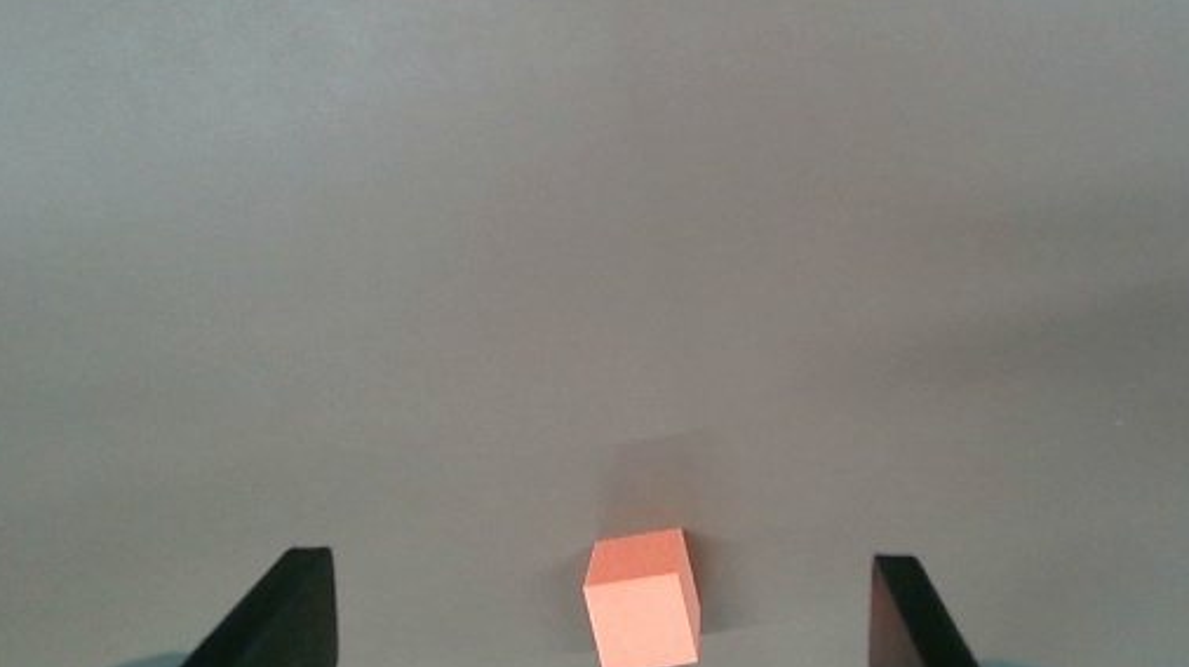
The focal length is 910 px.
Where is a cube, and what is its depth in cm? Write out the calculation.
Position in the image: (642, 588)
Edges: (589, 611), (696, 594)
Size in the image = sqrt((696 - 589)^2 + (611 - 594)^2) = 108 px
True size: about 6.7 cm
Distance = focal length * true size / size in the image = 910 * 6.7 / 108 = 56.5 cm
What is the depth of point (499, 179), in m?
0.571
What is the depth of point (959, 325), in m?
0.578
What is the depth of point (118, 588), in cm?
63.6
